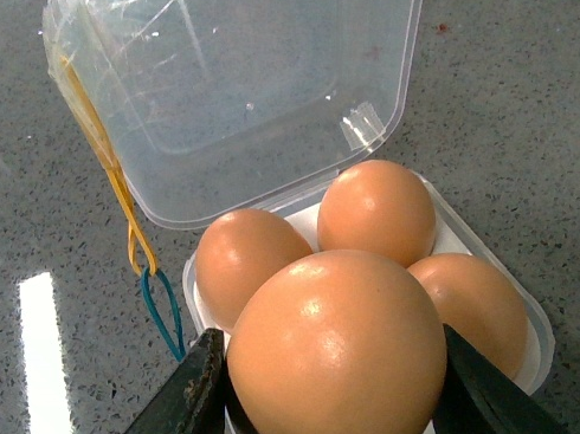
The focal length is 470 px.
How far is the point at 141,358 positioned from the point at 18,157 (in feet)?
0.562

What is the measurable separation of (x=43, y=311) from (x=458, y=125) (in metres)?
0.226

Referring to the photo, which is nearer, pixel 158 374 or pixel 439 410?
pixel 439 410

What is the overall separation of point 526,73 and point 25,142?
0.998ft

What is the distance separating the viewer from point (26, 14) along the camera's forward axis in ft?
1.357

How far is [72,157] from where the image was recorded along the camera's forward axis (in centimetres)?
27.5

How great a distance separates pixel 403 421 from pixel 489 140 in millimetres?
201

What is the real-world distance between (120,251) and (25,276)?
0.157 feet

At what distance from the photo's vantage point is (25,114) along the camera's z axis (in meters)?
0.313

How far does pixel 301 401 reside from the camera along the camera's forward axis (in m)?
0.076

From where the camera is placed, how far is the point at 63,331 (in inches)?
7.89

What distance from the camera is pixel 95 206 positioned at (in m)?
0.247

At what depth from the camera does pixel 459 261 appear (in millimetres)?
132

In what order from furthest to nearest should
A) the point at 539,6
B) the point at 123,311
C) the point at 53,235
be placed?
the point at 539,6
the point at 53,235
the point at 123,311

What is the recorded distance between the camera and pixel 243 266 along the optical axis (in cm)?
14.2

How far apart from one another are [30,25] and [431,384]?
446 millimetres

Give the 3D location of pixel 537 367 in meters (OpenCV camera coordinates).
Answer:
(0.070, 0.043, 0.132)

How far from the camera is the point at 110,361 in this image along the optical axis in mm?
189

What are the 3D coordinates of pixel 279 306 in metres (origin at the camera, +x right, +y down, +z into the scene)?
(-0.002, 0.016, 0.084)

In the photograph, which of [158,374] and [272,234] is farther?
[158,374]

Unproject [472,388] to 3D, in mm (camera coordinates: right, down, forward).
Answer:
(30, 29, 77)

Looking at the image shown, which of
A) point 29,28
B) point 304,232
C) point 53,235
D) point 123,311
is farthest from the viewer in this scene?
point 29,28

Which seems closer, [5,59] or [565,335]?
[565,335]
